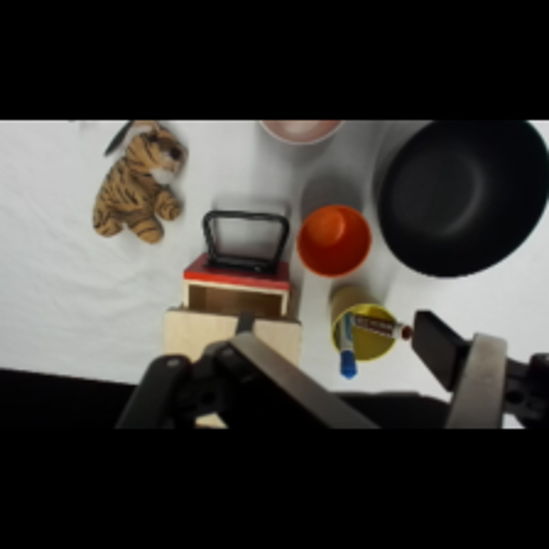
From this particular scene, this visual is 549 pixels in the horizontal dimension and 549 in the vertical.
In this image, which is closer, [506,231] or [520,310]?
[506,231]

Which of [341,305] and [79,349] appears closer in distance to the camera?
[341,305]

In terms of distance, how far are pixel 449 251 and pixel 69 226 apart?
0.50m

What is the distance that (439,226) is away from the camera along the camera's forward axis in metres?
0.39

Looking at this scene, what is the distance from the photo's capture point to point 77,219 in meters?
0.40

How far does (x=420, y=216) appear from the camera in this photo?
1.252 ft

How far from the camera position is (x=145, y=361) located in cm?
47.6

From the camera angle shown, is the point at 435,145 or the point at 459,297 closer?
the point at 435,145

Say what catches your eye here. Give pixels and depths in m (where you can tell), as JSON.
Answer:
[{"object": "small yellow cup", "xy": [366, 332]}, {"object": "tiger", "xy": [138, 185], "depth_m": 0.326}, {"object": "wide round matte black bowl", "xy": [464, 197], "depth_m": 0.372}, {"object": "flat white table", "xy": [50, 307], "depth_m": 0.448}, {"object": "light wooden box", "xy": [236, 317]}, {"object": "small orange cup", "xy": [334, 238], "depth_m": 0.394}]

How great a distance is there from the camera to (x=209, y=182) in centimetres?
37.8

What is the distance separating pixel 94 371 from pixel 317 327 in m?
0.37

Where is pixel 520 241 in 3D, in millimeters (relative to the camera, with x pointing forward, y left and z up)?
(334, -277, 42)

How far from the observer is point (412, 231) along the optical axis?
387 mm

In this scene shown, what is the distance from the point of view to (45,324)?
458 mm

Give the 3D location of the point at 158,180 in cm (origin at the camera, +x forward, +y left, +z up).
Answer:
(33.8, 13.4, 11.2)

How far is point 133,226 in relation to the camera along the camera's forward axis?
37.4 cm

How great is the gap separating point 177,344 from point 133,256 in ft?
0.52

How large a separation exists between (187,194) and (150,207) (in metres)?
0.05
